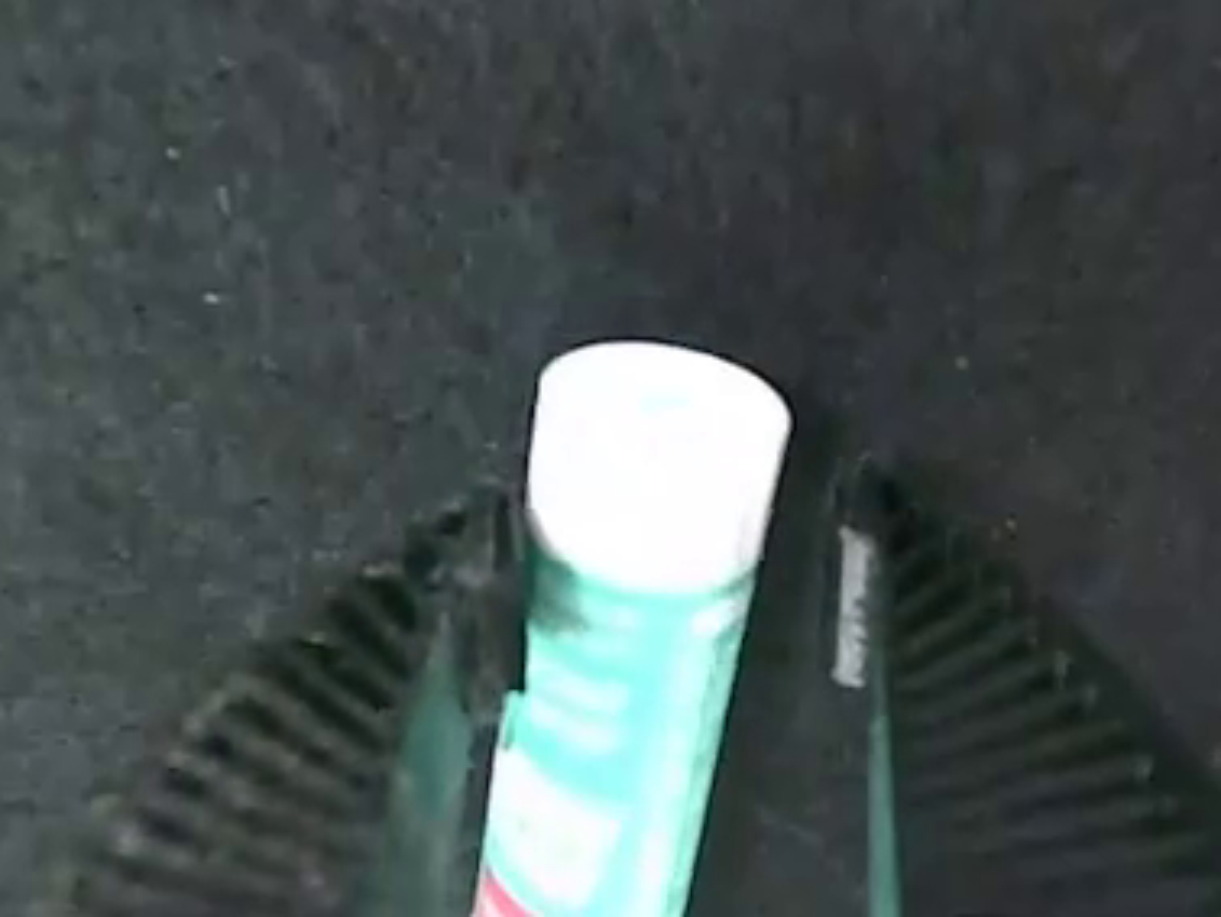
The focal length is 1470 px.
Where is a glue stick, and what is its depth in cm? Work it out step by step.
Location: (613, 711)
Opposite edges: (500, 728), (715, 757)
Span in the image = √((715 - 500)² + (757 - 728)²) = 217 px
Actual span ≈ 1.9 cm
Distance = focal length · actual span / span in the image = 1470 · 1.9 / 217 = 12.9 cm
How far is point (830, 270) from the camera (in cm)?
11.9
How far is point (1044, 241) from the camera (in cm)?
11.8
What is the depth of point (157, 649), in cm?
13.6
